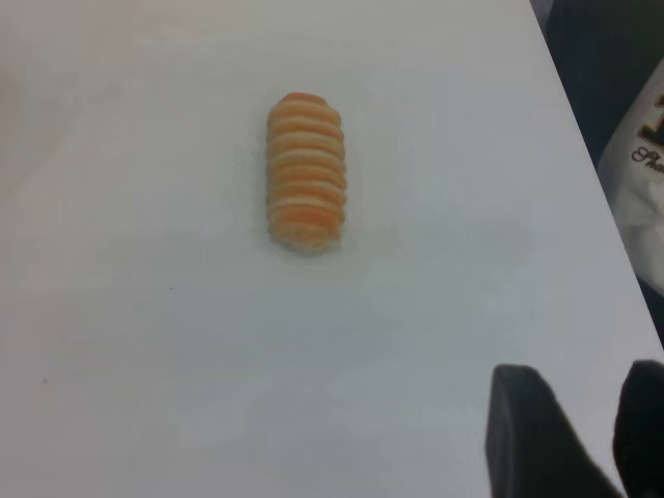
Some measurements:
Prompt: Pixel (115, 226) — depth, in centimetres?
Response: 49.2

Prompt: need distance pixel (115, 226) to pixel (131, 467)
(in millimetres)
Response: 185

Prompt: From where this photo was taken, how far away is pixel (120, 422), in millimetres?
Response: 414

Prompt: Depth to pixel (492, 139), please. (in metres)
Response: 0.558

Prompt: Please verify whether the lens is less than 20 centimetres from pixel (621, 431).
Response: Yes.

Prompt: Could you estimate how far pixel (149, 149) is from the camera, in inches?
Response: 21.0

